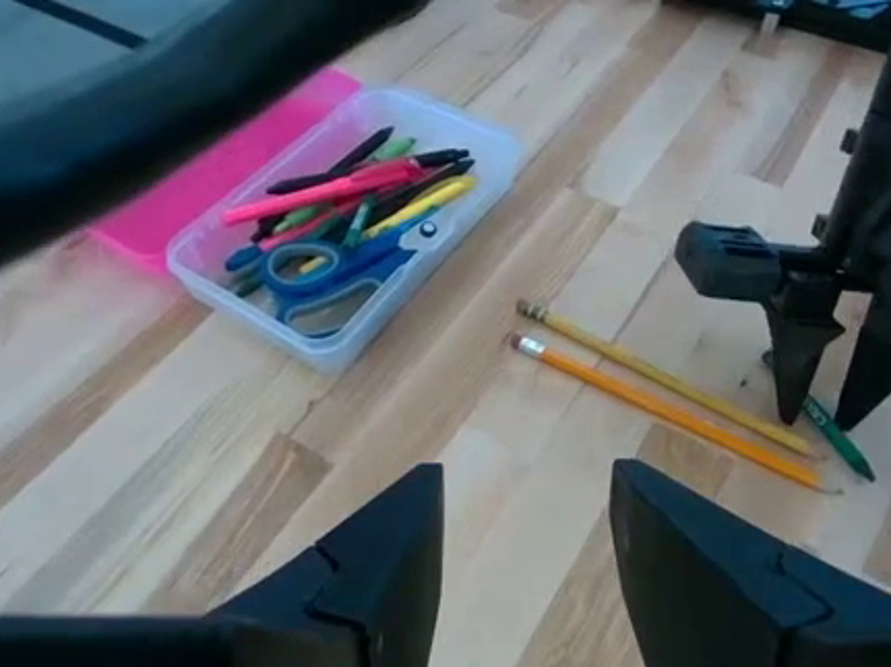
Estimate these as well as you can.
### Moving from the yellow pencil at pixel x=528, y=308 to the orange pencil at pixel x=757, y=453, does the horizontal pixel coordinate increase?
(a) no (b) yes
(b) yes

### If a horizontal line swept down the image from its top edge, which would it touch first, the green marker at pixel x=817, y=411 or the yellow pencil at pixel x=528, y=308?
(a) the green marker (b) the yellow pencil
(b) the yellow pencil

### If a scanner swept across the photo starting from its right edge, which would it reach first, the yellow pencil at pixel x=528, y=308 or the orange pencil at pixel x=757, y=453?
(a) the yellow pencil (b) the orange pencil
(b) the orange pencil

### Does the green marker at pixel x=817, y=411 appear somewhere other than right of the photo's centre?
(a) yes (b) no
(b) no

